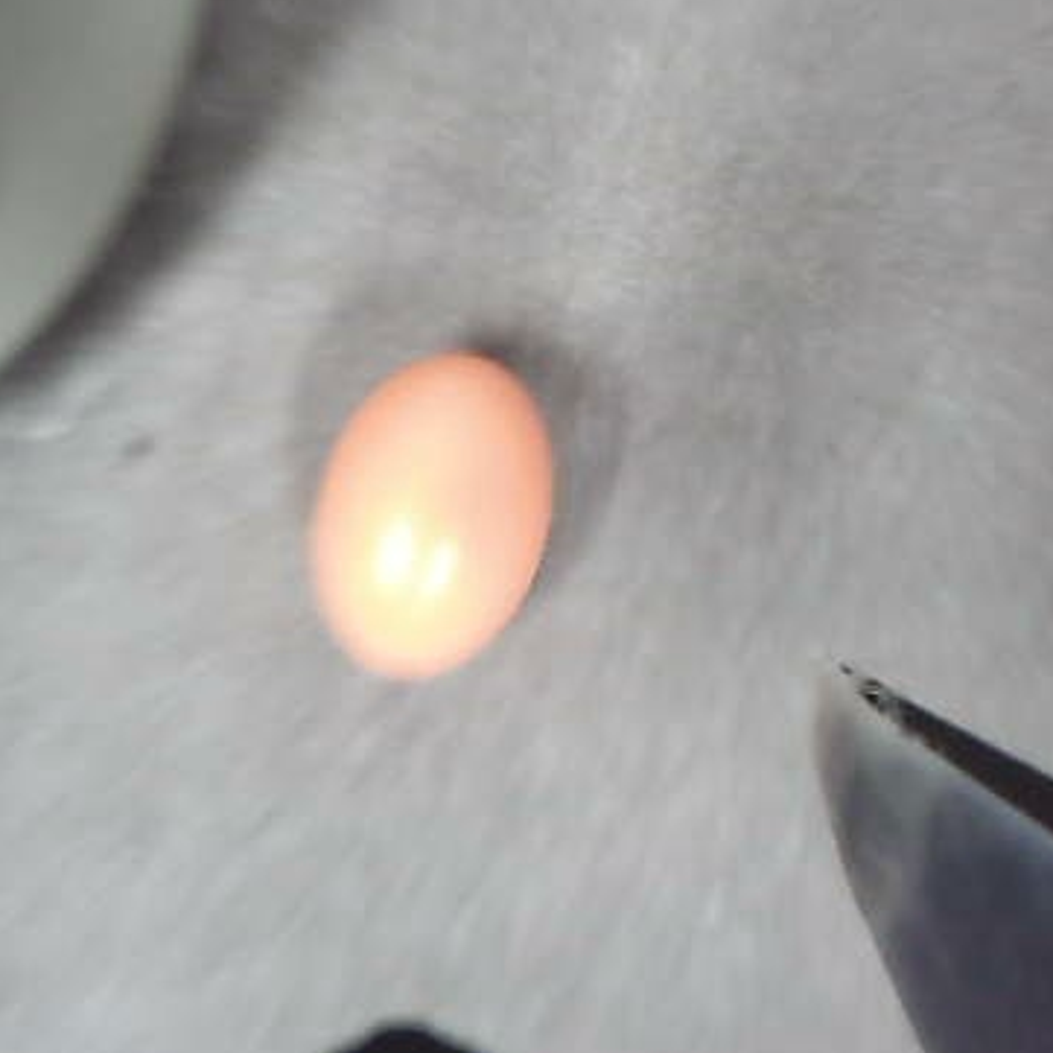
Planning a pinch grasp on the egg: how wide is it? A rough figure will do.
0.04 m.

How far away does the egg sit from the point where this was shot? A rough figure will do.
0.23 m.

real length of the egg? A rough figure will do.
0.06 m.

